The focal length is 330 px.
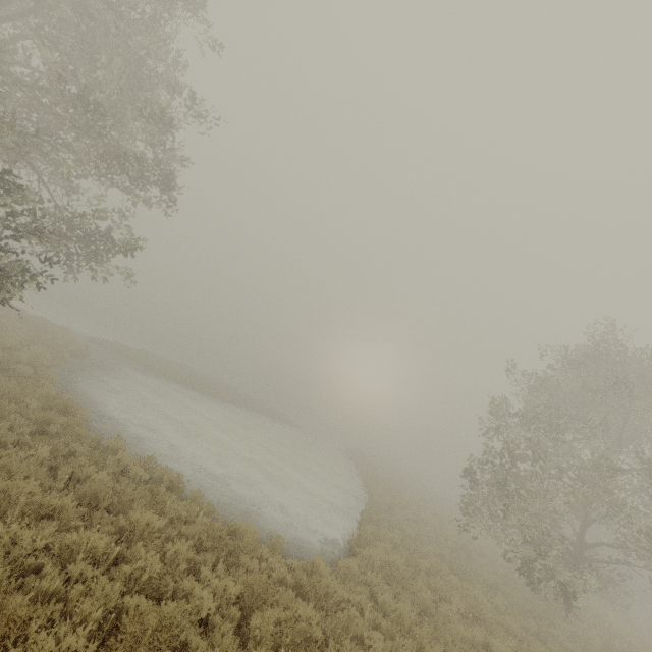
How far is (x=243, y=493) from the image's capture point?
12203mm

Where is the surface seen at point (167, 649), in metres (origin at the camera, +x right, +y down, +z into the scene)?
(-2.13, 4.35, 4.38)

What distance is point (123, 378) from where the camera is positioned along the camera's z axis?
22.1 m

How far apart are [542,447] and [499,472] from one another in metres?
2.17

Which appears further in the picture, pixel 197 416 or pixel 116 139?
pixel 197 416

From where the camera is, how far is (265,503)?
1226 centimetres

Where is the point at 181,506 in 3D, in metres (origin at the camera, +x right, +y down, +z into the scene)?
(-3.54, 4.45, 8.02)

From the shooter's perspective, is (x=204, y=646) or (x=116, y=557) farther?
(x=116, y=557)

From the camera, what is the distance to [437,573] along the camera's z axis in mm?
12391

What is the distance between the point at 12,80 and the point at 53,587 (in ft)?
45.8

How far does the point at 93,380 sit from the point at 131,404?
295 cm

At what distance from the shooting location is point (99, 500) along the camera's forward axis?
7102 millimetres

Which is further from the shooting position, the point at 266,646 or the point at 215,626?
the point at 215,626

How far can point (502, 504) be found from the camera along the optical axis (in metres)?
16.0

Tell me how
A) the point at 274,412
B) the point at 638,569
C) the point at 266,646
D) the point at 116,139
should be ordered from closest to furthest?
the point at 266,646
the point at 116,139
the point at 638,569
the point at 274,412

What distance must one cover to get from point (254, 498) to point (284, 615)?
22.2ft

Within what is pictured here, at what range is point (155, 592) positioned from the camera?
527 centimetres

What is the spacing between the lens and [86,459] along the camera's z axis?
7848mm

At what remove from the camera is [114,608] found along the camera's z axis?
182 inches

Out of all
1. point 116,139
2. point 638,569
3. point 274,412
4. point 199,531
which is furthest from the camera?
point 274,412

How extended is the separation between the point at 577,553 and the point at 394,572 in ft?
37.0

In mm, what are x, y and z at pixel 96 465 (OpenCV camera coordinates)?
(-5649, 3419, 8016)

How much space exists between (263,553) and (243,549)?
643mm
